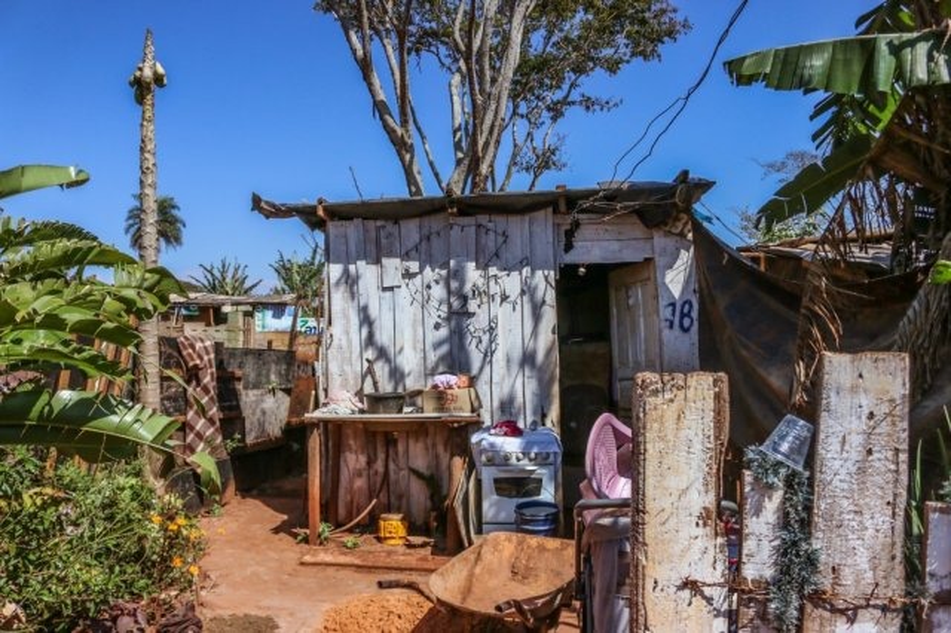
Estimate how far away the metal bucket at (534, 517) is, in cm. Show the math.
Opposite edges: (514, 517), (558, 517)
True size ≈ 36.4 cm
Apparent size = 558 - 514 = 44 px
Focal length ≈ 750 px
Depth = focal length * true size / apparent size = 750 * 36.4 / 44 = 620.5 cm
